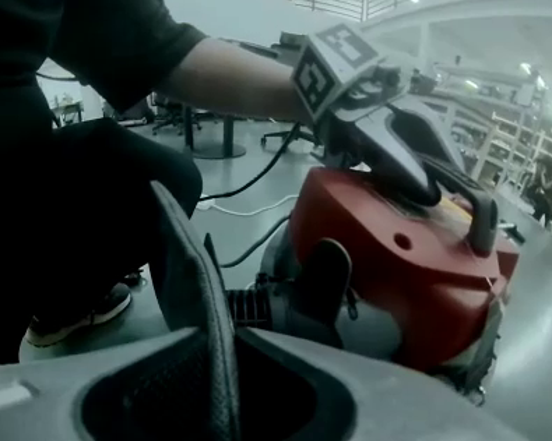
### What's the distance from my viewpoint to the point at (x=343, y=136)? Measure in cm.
I'd say 21 cm.

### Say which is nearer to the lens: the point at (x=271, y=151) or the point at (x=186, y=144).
The point at (x=186, y=144) is closest.

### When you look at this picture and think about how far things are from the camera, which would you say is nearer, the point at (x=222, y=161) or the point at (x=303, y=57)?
Looks like the point at (x=303, y=57).

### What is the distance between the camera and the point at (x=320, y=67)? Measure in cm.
The point at (x=320, y=67) sits about 17 cm away.

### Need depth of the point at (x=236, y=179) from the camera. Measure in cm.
I'd say 123 cm.

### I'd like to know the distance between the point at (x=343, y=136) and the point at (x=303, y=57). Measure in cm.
Estimated: 9 cm.

